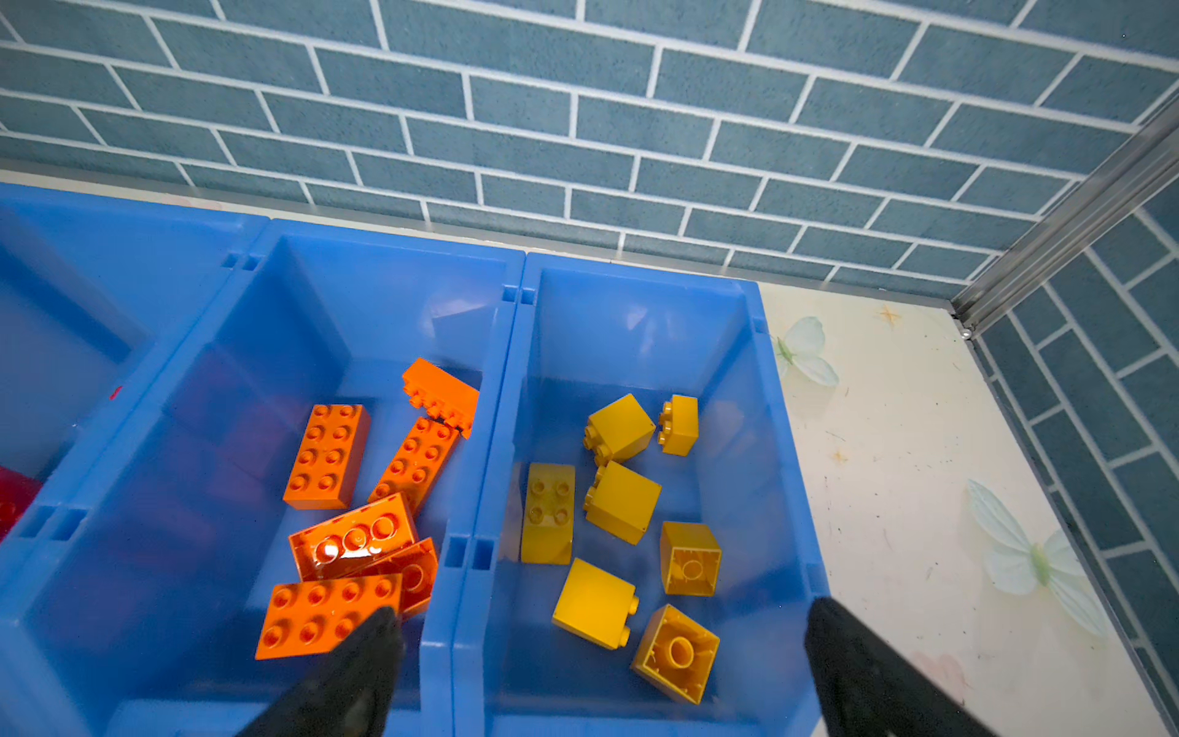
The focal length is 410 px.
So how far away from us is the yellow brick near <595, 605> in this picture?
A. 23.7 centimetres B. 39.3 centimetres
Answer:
A
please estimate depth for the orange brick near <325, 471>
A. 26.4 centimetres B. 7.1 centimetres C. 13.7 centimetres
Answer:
A
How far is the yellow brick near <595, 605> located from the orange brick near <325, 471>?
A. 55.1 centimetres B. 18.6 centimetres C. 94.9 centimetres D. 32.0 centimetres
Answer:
B
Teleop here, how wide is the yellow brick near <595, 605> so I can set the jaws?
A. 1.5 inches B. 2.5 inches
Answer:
A
